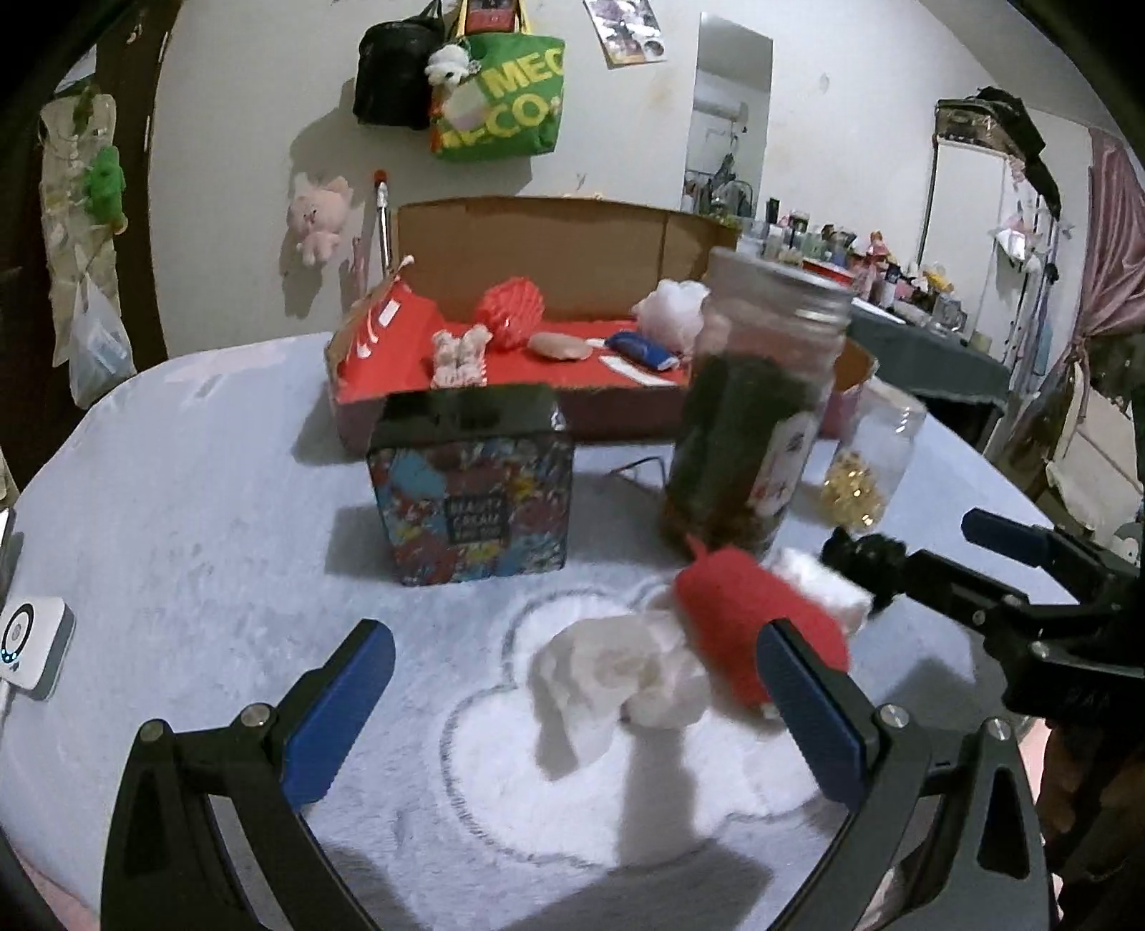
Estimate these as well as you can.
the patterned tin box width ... 6.7 cm
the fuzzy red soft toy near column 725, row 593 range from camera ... 14.1 cm
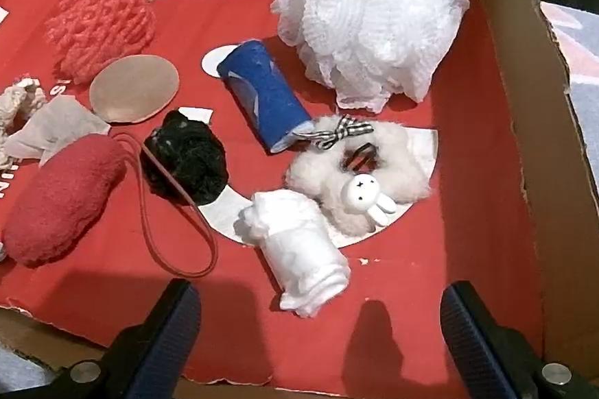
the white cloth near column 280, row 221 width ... 2.5 cm
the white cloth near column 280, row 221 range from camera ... 16.0 cm
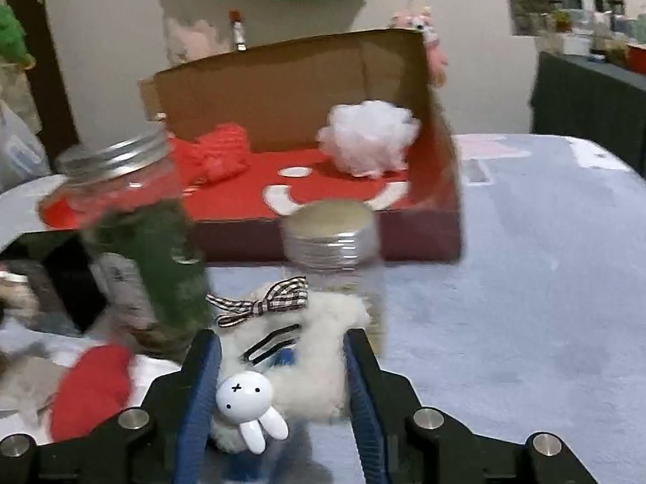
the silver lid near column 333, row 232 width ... 4.0 cm
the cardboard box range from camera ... 47.6 cm
